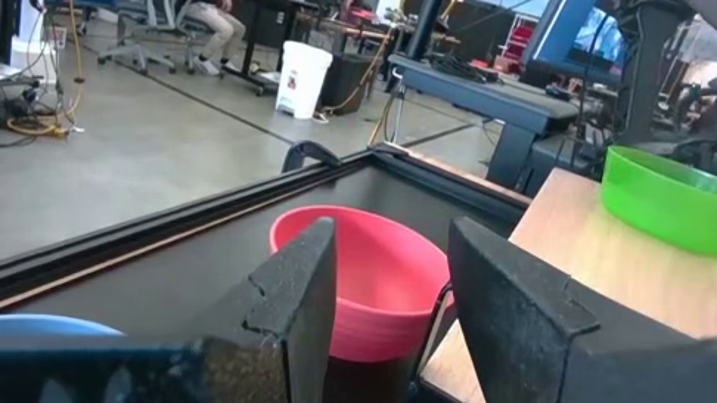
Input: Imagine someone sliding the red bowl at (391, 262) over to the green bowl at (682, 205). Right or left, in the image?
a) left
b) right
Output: b
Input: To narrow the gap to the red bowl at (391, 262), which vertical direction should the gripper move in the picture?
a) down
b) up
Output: a
